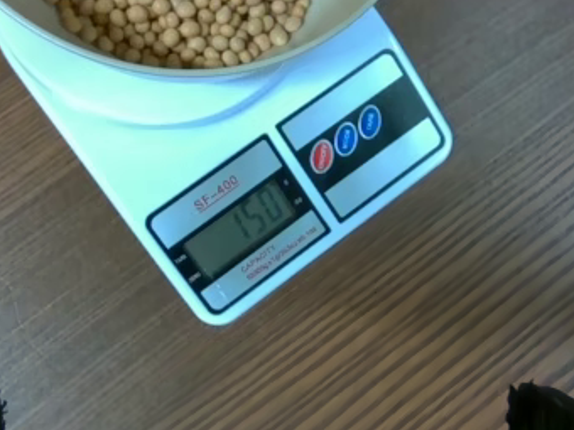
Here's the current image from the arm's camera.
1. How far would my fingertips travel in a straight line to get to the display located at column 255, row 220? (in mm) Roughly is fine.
161
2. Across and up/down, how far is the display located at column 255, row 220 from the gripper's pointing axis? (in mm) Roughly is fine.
6 to the left, 41 down
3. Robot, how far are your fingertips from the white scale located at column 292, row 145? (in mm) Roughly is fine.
171
